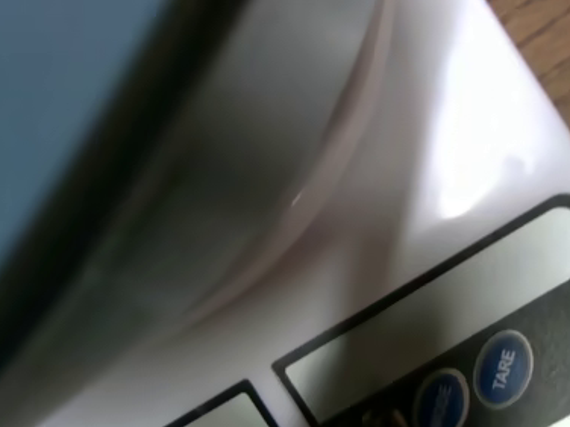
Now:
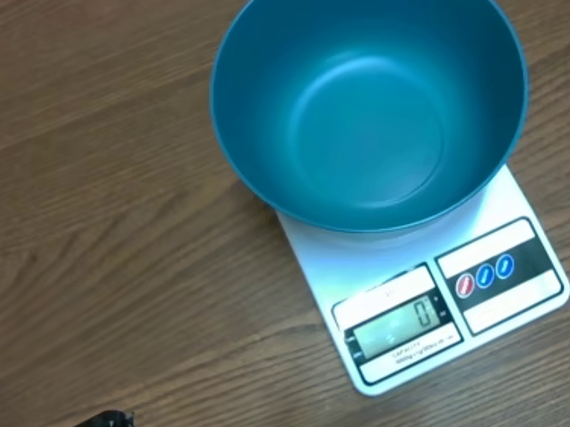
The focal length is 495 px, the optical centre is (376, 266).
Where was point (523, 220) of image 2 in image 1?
[562, 208]
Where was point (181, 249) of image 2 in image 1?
out of view
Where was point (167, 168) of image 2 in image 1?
out of view
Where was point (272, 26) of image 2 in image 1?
out of view
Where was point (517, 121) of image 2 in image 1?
out of view
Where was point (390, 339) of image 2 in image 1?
out of view
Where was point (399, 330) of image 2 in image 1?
out of view
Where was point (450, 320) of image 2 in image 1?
out of view
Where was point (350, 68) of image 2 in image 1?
out of view
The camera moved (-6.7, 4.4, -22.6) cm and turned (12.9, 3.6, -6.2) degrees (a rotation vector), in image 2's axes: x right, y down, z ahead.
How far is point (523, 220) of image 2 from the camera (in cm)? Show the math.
In image 1: (562, 208)
Lens distortion: small
Corrected for the turn = (562, 208) rotated by (-12.9, -3.6, 6.2) degrees = (527, 338)
Parallax in y = 338 − 220 = 118 px
Pixels from centre = 338 − 266 = 72 px
Depth = (focal length × move down − pixels from centre × move ahead) ÷ parallax = (495 × 4.4 − 72 × (-22.6)) ÷ 118 = (2178 − (-1627.2)) ÷ 118 = 3805.2 ÷ 118 = 32.2 cm
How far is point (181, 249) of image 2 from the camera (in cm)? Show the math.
In image 1: out of view, so can't triangulate
Estimated depth ≈ 34.6 cm
